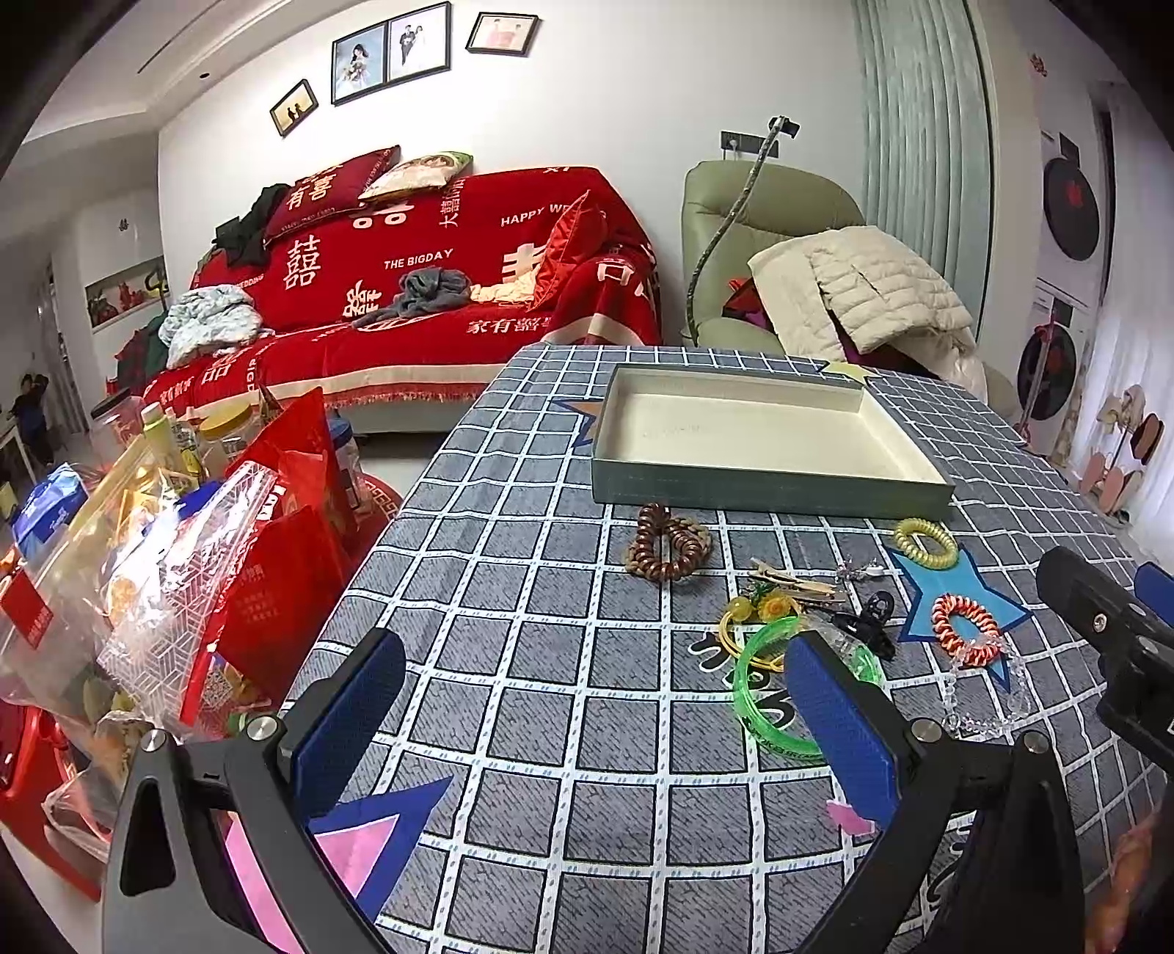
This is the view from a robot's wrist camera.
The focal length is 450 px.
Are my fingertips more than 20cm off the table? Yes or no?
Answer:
no
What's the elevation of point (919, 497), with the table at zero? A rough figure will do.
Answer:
2cm
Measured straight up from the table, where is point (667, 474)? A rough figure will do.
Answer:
3cm
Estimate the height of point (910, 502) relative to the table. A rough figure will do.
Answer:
2cm
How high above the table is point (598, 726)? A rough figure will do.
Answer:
0cm
